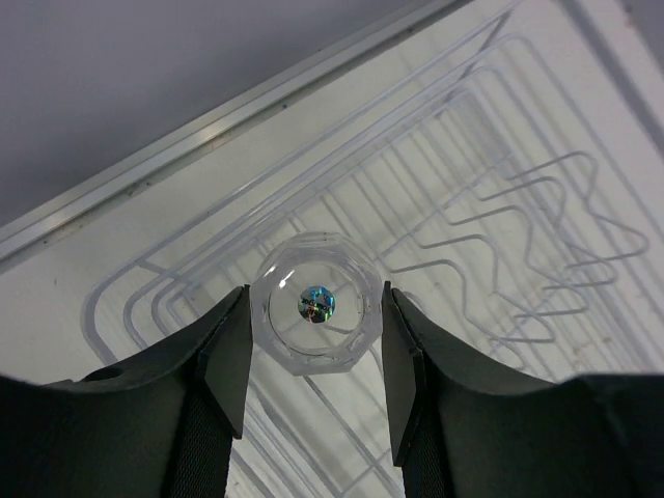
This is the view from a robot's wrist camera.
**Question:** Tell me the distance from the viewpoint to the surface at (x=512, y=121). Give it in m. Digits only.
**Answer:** 0.350

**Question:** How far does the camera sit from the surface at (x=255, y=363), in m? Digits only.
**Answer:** 0.289

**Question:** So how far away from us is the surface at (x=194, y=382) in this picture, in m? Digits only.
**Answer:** 0.088

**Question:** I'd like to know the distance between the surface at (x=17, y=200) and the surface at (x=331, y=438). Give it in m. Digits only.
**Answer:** 0.270

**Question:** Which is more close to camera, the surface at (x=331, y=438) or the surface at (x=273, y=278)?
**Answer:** surface at (x=273, y=278)

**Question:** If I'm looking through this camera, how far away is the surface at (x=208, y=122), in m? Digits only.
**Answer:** 0.306

